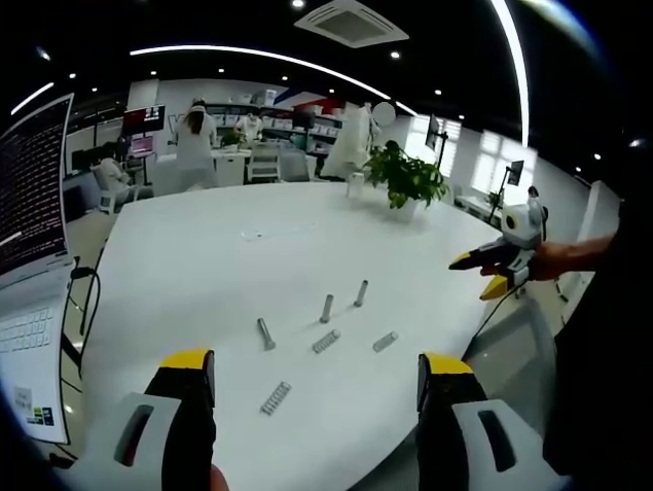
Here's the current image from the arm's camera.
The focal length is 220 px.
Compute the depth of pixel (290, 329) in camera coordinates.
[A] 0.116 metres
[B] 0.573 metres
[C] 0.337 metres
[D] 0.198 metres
C
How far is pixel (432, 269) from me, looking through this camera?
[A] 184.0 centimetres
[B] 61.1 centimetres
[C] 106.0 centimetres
B
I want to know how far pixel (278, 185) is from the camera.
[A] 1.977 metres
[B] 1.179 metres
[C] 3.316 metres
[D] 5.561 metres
B
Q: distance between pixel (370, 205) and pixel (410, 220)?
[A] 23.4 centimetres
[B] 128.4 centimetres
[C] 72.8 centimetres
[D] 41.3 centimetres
A
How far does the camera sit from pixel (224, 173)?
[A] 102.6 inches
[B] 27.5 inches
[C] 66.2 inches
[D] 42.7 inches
A
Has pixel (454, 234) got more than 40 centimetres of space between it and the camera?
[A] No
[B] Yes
B
